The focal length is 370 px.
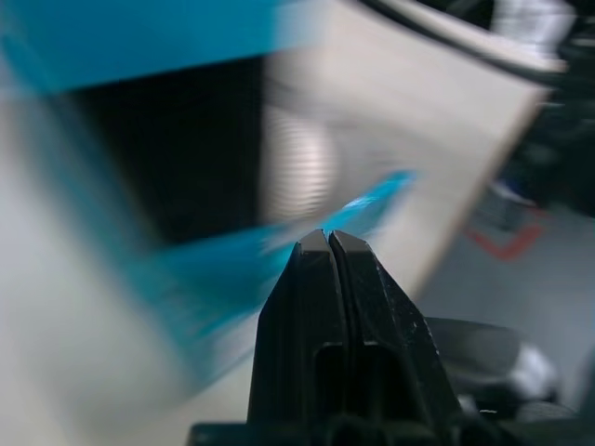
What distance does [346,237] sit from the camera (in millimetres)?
87

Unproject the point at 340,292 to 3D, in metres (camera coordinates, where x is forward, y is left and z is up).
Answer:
(0.070, -0.009, -0.013)

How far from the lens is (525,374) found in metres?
0.356

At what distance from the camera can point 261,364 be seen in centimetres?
6.2

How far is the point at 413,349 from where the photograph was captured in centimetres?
6.0

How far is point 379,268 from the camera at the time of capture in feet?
0.247

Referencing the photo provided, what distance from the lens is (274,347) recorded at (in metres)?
0.063

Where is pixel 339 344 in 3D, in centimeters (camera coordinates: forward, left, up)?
(5.9, -0.7, -1.9)

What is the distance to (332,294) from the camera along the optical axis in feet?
0.222

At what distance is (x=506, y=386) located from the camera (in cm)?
34.8

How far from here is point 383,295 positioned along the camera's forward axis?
0.224 ft
